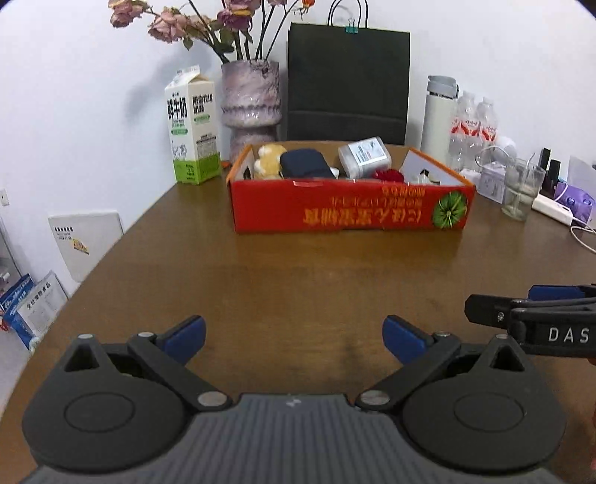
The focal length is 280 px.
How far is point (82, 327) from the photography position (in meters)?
0.201

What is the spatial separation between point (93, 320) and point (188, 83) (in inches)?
16.16

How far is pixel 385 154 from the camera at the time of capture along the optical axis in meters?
0.453

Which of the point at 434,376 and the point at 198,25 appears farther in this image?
the point at 198,25

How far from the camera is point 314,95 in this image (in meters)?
0.499

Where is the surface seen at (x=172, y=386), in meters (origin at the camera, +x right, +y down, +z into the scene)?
(-0.032, 0.036, 0.062)

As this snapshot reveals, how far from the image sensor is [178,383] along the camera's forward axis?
6.4 cm

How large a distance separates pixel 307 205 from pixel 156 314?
20.2 cm

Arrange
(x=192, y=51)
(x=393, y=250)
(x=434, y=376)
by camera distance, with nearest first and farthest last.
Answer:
1. (x=434, y=376)
2. (x=393, y=250)
3. (x=192, y=51)

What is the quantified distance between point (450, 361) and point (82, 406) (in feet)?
0.351

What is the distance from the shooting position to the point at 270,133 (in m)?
0.559

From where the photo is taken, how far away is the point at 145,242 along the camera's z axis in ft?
1.080

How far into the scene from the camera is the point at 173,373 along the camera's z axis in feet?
0.223

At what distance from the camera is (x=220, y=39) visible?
1.395ft

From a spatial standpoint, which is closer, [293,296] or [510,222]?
[293,296]

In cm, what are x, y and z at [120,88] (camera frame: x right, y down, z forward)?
(-48.5, -45.0, 56.7)

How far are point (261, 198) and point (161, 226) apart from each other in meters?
0.162

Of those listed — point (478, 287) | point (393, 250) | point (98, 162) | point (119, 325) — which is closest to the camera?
point (119, 325)

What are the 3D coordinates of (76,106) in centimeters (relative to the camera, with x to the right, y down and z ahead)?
(-68.2, -44.7, 57.7)

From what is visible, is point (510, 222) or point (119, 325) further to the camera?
point (510, 222)

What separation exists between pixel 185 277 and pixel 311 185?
16.9cm

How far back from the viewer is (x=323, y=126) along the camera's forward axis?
53.0 cm

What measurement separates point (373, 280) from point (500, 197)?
42.0 cm
